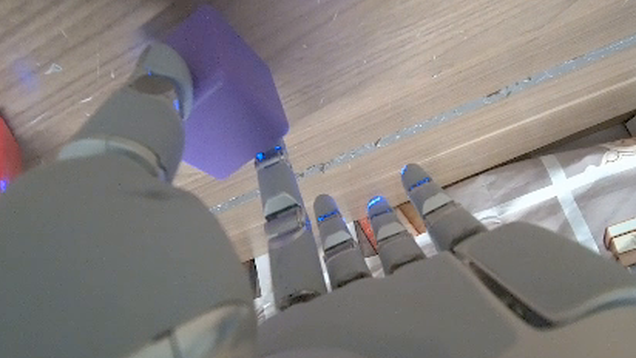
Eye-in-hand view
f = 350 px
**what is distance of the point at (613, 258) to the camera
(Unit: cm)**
41.7 centimeters

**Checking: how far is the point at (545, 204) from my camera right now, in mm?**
461 millimeters

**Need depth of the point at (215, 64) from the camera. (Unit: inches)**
5.0 inches

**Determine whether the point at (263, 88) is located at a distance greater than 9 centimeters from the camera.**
yes

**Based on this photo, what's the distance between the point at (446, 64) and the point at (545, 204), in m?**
0.334 meters

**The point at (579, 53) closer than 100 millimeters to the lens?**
no

